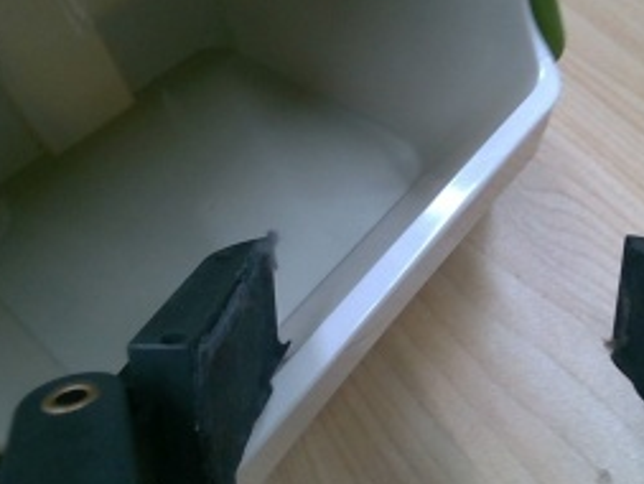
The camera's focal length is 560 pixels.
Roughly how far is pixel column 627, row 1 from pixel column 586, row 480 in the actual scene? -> About 21.5 cm apart.
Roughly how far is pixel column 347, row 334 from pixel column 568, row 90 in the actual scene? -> About 18.0 cm apart.
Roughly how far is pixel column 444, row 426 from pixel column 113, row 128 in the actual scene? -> About 16.1 cm apart.
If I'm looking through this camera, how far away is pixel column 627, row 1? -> Close to 23.9 cm.
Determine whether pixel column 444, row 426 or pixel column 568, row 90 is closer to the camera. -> The closer one is pixel column 444, row 426.
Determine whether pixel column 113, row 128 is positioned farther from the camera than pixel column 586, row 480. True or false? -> True.
